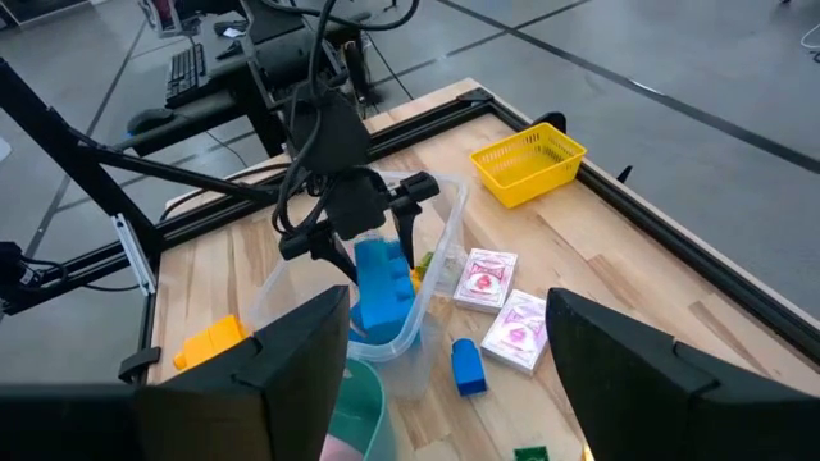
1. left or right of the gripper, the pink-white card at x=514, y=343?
right
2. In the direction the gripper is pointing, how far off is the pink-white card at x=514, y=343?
31.4 cm
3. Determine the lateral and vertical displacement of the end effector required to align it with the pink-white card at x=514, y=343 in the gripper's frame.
right: 11.0 cm / down: 23.8 cm
